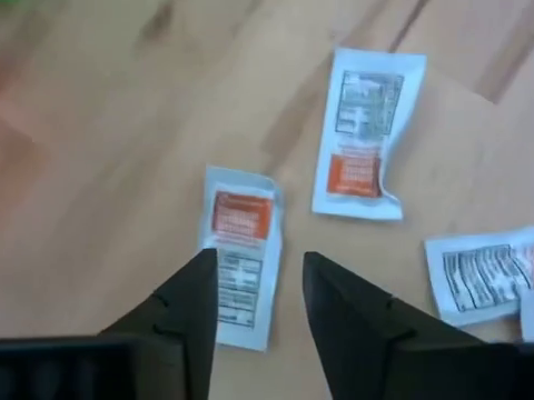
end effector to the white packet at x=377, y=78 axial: 4.9 cm
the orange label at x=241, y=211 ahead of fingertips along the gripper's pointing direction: 3.0 cm
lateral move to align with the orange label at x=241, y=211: left 0.6 cm
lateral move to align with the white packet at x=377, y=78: right 4.6 cm
